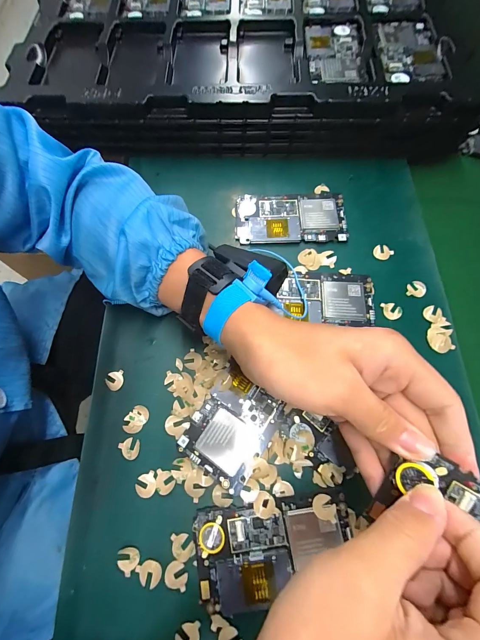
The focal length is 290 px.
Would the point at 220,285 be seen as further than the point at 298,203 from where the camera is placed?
No

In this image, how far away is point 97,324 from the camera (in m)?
0.433

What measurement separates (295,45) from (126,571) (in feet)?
1.909

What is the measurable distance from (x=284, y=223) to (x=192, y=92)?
0.183 m

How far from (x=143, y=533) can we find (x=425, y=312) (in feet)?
1.089

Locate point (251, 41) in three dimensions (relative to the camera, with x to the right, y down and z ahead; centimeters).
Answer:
(1.5, -38.1, 37.3)

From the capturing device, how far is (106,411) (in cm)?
26.7

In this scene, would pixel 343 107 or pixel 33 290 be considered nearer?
pixel 343 107

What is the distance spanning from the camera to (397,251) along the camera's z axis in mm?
337

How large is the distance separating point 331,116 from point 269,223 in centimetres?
14.2

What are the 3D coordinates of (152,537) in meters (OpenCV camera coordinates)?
(-0.072, 0.176, 0.243)

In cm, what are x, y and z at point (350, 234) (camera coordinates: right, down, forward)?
(12.5, -10.0, 33.7)

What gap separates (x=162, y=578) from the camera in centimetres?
23.5

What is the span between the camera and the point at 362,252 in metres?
0.334

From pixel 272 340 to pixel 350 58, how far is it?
1.269 ft

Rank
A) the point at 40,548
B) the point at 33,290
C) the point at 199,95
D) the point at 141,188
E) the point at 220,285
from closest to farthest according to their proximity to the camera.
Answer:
the point at 220,285 < the point at 141,188 < the point at 199,95 < the point at 40,548 < the point at 33,290

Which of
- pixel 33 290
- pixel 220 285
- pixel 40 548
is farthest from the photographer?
pixel 33 290

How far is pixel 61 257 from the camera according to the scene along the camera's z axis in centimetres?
29.5

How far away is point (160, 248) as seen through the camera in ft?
0.778

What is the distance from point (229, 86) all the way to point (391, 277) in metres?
0.286

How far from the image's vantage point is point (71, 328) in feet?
1.381

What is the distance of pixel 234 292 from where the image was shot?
223 millimetres
